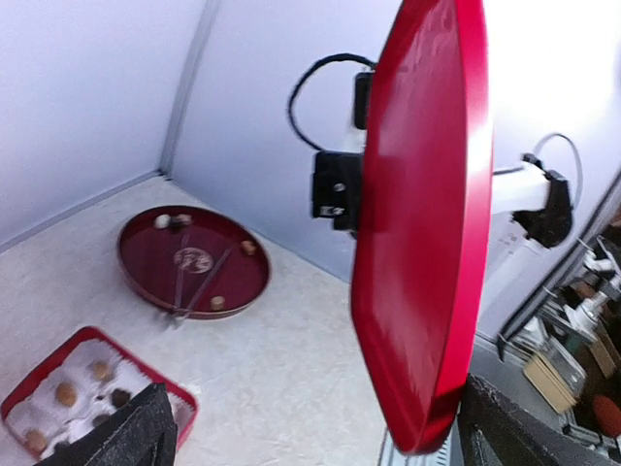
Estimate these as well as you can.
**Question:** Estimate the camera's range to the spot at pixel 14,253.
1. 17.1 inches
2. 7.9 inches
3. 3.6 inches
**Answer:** 1

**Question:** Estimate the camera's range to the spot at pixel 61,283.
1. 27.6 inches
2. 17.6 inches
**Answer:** 2

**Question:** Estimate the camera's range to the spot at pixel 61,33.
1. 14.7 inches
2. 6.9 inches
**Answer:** 1

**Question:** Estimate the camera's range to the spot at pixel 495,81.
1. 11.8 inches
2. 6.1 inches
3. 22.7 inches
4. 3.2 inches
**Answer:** 3

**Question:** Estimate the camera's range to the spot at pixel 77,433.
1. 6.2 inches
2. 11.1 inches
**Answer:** 2

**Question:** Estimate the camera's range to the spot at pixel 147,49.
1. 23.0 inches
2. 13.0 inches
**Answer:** 1

